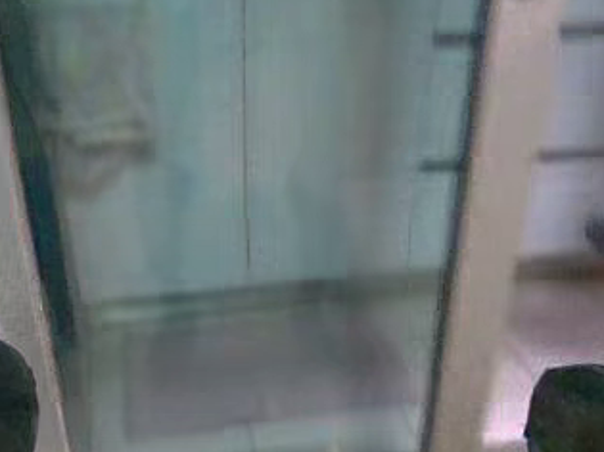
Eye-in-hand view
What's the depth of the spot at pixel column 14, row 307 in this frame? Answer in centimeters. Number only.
42.6
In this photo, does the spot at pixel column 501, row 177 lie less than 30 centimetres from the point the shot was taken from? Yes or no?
No.
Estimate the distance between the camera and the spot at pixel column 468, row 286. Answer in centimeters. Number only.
71.5
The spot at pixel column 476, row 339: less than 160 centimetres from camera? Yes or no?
Yes.
